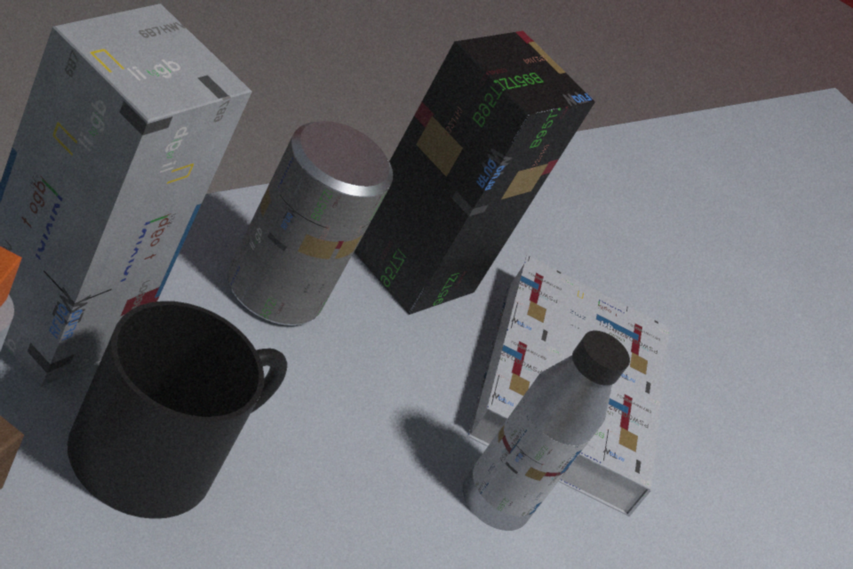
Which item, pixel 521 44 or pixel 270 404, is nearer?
pixel 270 404

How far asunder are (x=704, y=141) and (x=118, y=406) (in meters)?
0.77

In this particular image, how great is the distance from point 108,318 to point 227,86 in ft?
0.52

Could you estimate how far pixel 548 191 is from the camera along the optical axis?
1198 millimetres

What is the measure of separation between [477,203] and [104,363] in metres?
0.28

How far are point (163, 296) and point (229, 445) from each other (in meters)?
0.17

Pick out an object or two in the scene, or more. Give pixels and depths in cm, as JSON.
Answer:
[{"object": "mug", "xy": [152, 438], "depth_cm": 75.6}]

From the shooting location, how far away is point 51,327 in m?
0.81

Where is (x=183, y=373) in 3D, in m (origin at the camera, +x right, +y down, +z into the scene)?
(-0.136, 0.050, 0.836)

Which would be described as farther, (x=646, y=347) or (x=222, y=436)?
(x=646, y=347)

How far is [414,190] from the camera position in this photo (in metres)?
0.98

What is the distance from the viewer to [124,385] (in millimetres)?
748

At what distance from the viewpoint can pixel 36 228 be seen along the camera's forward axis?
78.9 cm

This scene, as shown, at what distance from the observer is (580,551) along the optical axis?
92.2 cm

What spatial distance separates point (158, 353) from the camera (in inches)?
32.47

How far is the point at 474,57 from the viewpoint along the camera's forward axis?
3.040ft

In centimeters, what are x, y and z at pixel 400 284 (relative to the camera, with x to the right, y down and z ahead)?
(-1.8, 0.0, 101.1)
